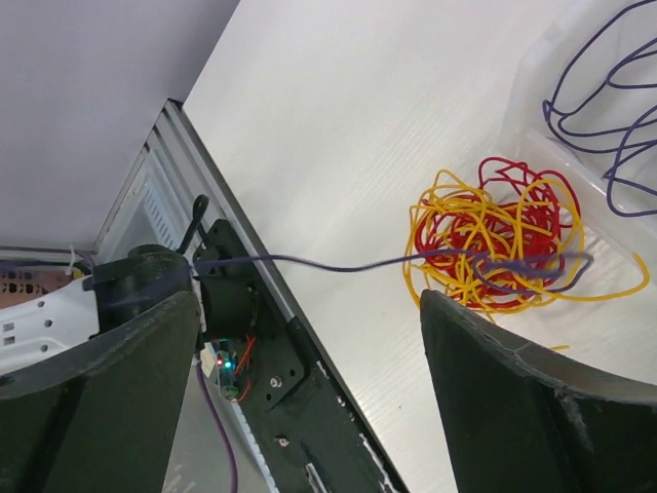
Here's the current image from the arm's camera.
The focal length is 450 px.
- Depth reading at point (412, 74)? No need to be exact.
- About 35 cm
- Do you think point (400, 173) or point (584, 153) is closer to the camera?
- Point (584, 153)
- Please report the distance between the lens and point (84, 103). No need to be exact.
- About 53 cm
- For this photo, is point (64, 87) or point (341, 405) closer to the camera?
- Point (341, 405)
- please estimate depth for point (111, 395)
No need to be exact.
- About 8 cm
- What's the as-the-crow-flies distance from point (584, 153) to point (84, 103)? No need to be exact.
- About 54 cm
